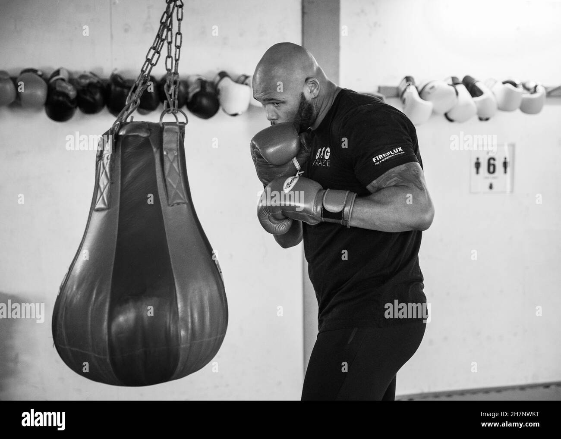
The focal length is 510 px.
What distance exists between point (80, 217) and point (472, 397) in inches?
94.7

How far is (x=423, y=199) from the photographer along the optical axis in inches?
47.7

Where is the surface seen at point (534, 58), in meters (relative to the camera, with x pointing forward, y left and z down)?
(2.98, -1.50, -0.95)

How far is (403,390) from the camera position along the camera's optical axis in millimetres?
2961

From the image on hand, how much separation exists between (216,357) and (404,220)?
1.81 metres

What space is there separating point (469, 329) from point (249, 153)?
1665 mm

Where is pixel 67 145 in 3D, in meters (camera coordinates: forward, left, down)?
(2.46, 1.03, -0.36)

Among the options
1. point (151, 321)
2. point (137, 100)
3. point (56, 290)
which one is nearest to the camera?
point (151, 321)

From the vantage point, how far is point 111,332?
120 cm

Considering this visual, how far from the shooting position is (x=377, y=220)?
1.23 metres

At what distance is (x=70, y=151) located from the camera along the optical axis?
2467 millimetres

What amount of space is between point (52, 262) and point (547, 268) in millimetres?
2837

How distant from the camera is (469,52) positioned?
2881 mm

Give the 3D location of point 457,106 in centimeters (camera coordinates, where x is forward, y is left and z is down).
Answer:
(269, -94, -60)

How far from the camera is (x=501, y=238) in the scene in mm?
3012

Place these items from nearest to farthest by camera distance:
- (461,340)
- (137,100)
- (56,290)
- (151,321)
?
(151,321) → (137,100) → (56,290) → (461,340)

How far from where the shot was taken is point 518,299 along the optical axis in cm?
307

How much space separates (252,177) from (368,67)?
873 millimetres

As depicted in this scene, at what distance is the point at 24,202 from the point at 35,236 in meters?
0.18

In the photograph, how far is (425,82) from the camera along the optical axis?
106 inches
